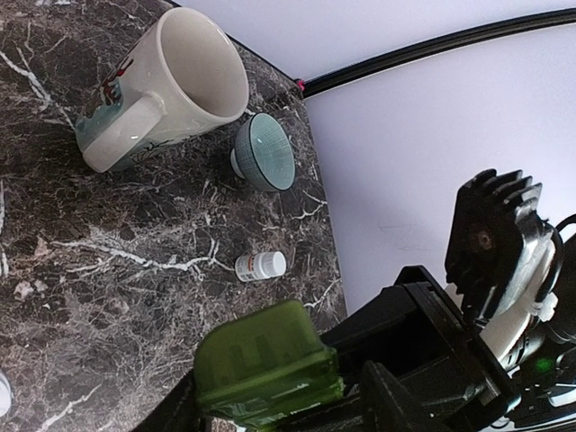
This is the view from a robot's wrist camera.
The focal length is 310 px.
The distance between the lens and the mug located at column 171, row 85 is 0.16 metres.
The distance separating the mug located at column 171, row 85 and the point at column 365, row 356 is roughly 0.18 metres.
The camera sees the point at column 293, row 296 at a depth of 0.49 metres.
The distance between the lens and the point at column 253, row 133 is 0.42 metres.
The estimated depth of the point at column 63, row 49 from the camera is 0.22 metres.
